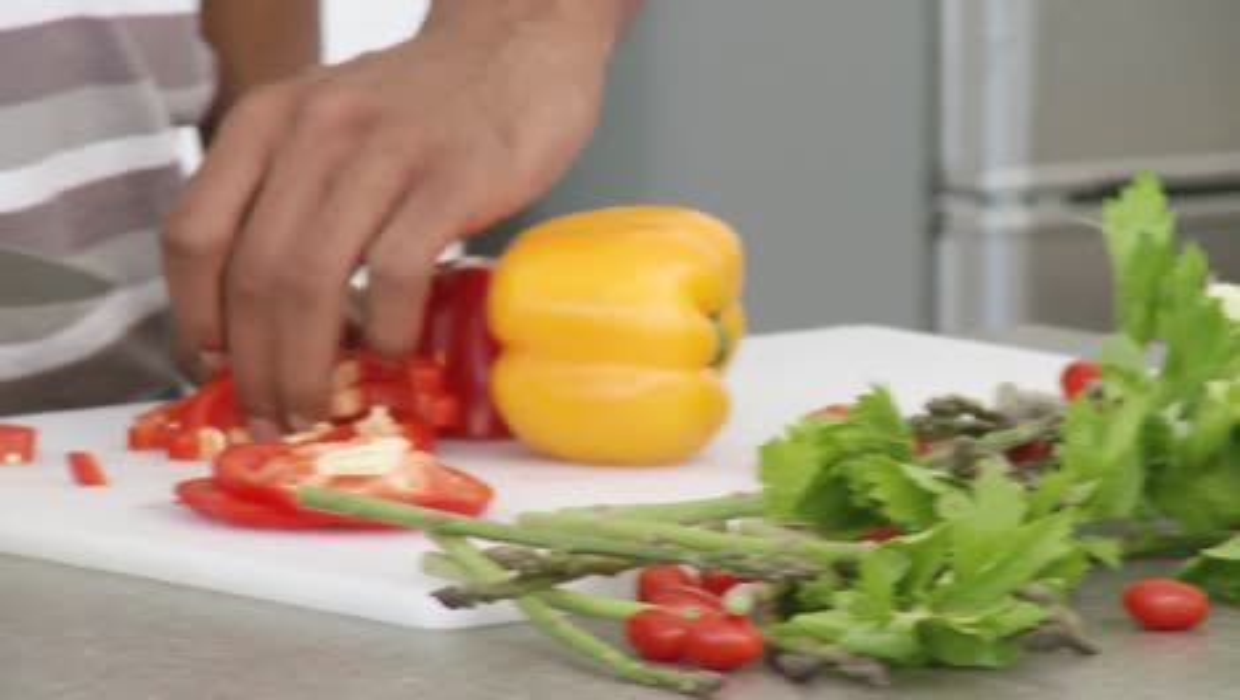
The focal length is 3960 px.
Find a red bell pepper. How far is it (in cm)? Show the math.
Location: (465, 346)
Edges: (454, 261), (478, 438)
Apparent span = √((478 − 454)² + (438 − 261)²) = 179 px
Actual span ≈ 6.5 cm
Distance from the camera = focal length × actual span / apparent span = 3960 × 6.5 / 179 = 143.8 cm
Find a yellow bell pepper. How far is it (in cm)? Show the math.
Location: (616, 332)
Edges: (541, 452), (695, 210)
Apparent span = √((695 − 541)² + (452 − 210)²) = 287 px
Actual span ≈ 10.1 cm
Distance from the camera = focal length × actual span / apparent span = 3960 × 10.1 / 287 = 139.4 cm
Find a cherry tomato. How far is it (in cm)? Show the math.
Location: (1167, 603)
Edges: (1124, 597), (1209, 611)
Apparent span = √((1209 − 1124)² + (611 − 597)²) = 86 px
Actual span ≈ 2.4 cm
Distance from the camera = focal length × actual span / apparent span = 3960 × 2.4 / 86 = 110.5 cm
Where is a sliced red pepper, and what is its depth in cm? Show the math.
Location: (303, 470)
Edges: (213, 465), (491, 491)
Apparent span = √((491 − 213)² + (491 − 465)²) = 279 px
Actual span ≈ 8.7 cm
Distance from the camera = focal length × actual span / apparent span = 3960 × 8.7 / 279 = 123.5 cm
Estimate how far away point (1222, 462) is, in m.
1.150
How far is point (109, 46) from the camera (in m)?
1.570
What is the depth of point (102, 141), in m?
1.571
